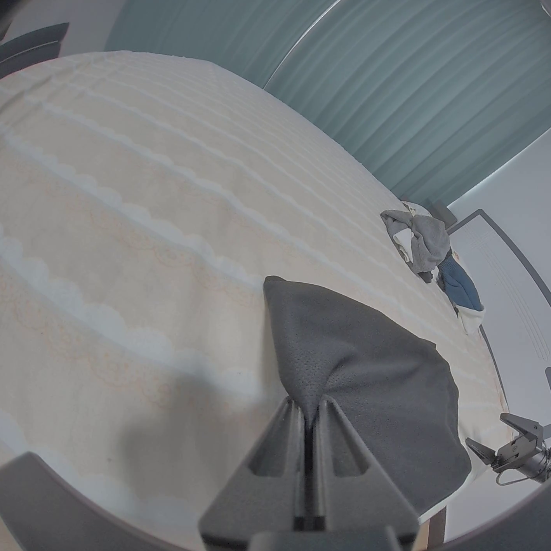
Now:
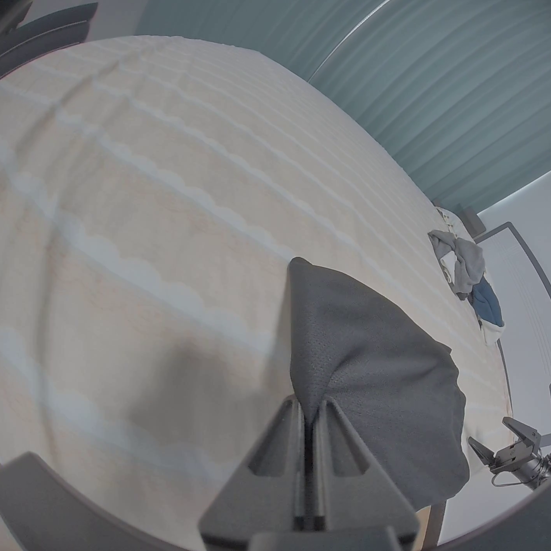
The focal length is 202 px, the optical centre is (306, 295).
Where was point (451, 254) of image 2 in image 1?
[407, 231]
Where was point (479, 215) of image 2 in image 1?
[449, 207]
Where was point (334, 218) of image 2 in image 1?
[201, 169]
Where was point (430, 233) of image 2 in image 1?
[383, 214]
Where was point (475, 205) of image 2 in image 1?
[444, 198]
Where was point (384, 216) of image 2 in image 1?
[302, 181]
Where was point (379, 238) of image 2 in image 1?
[279, 194]
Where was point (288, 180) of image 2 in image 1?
[154, 140]
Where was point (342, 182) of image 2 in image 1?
[241, 147]
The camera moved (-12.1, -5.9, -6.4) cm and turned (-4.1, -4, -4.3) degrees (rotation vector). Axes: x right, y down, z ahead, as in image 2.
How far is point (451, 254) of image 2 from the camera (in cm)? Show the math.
Same point in image 1: (407, 231)
Lens distortion: too large to triangulate
Depth by eye: about 51.2 cm
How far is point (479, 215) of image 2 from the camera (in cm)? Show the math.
Same point in image 1: (449, 207)
Lens distortion: too large to triangulate
Depth by eye: about 136.8 cm
